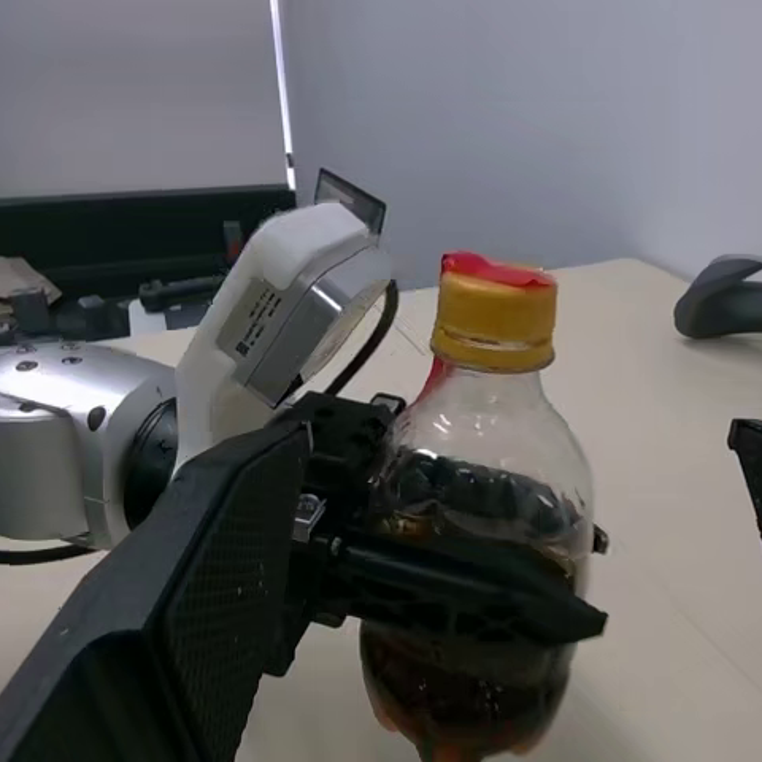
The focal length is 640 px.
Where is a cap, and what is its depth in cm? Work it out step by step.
Position in the image: (496, 308)
Endpoints: (439, 306), (554, 321)
Apparent size = √((554 − 439)² + (321 − 306)²) = 116 px
Real size ≈ 2.7 cm
Depth = focal length × real size ÷ apparent size = 640 × 2.7 ÷ 116 = 14.9 cm
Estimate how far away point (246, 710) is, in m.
0.076
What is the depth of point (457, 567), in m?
0.148
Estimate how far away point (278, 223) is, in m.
0.139
